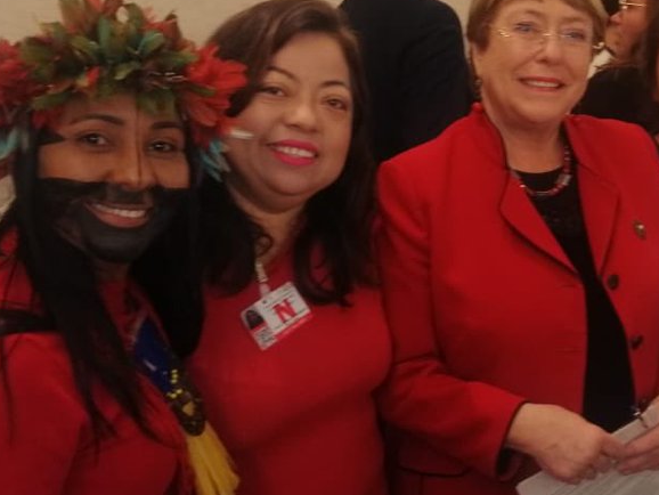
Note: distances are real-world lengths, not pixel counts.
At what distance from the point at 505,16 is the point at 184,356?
745 mm

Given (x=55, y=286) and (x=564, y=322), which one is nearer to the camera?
(x=55, y=286)

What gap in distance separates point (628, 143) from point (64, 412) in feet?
3.46

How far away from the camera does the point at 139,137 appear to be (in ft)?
3.84

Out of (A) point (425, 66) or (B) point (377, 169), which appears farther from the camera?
(A) point (425, 66)

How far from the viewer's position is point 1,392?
1.01 m

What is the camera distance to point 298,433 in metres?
1.35

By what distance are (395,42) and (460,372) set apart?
4.44ft

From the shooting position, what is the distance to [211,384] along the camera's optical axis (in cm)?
131

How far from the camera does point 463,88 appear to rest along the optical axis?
257 cm

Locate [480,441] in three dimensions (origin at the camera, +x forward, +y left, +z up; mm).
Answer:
(1347, -230, -295)

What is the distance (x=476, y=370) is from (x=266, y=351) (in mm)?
342

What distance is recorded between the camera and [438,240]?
1.40m

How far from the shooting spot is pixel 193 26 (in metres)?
2.60

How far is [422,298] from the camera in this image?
1.42 metres

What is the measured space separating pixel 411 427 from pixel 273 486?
0.77 ft

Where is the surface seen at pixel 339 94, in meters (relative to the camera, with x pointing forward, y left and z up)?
(1.37, -0.02, 0.23)

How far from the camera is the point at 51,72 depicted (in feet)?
3.67

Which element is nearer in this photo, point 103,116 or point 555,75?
point 103,116

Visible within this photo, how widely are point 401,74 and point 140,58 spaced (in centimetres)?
149

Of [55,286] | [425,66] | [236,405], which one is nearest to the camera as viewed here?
[55,286]

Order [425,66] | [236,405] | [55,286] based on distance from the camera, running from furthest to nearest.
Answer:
[425,66], [236,405], [55,286]

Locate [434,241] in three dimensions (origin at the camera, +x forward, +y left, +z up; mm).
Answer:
(1404, -167, 10)
